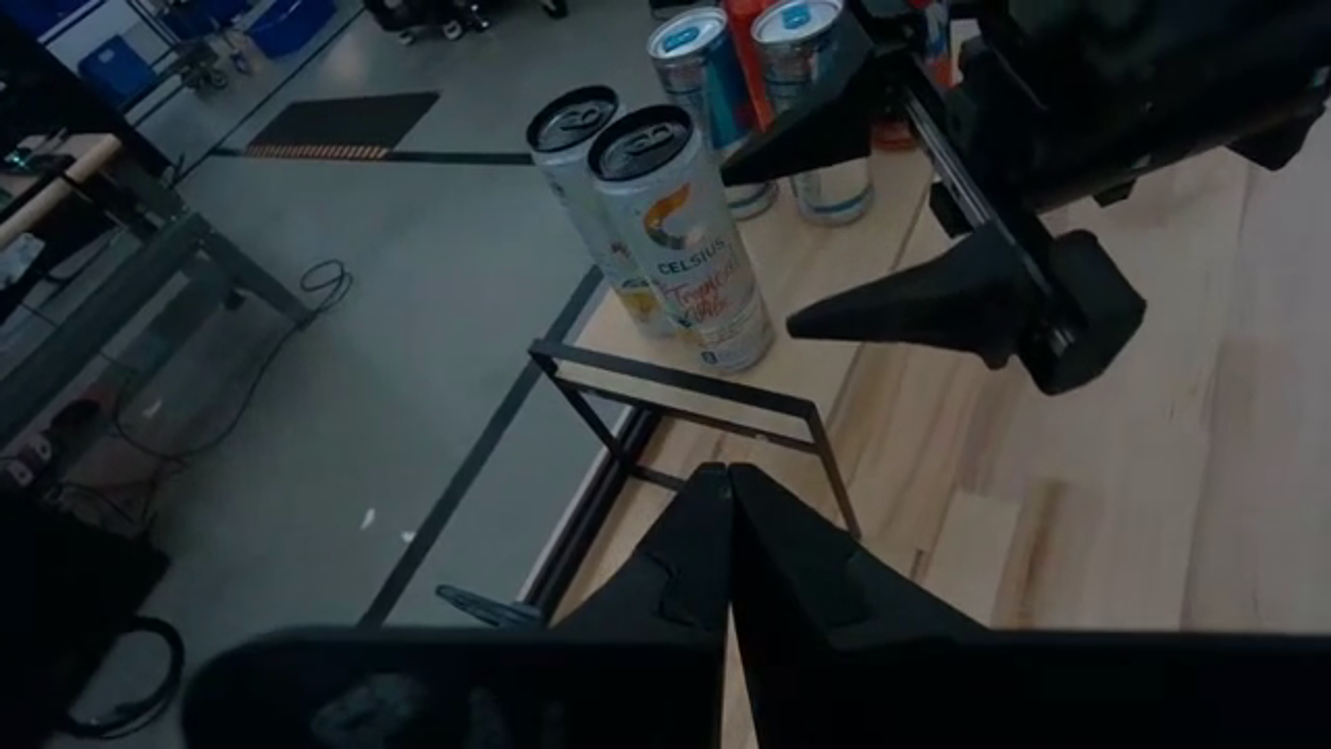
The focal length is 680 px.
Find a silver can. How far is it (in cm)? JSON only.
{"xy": [658, 177], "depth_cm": 31.0}
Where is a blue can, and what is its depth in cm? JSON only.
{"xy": [691, 44], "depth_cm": 40.2}
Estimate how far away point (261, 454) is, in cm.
216.5
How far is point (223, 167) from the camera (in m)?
3.83
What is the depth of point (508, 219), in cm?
244.1
